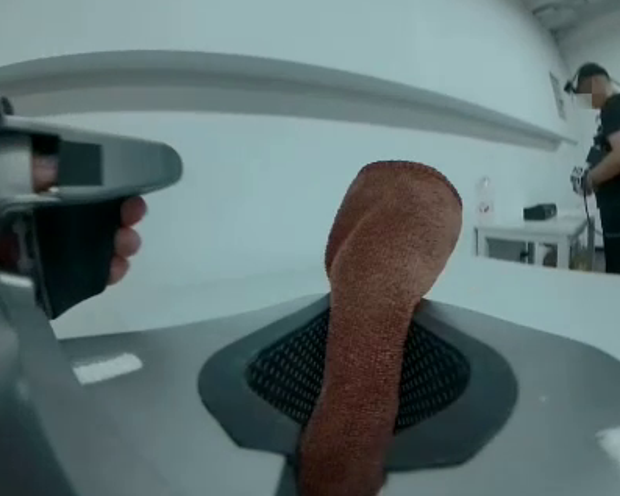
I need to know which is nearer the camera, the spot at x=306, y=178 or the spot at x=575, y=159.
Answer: spot at x=306, y=178
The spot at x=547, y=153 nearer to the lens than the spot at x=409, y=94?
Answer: no
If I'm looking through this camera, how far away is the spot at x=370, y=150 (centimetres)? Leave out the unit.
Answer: 94.6
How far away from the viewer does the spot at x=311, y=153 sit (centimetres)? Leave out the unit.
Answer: 88.0
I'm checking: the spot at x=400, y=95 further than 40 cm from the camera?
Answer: yes
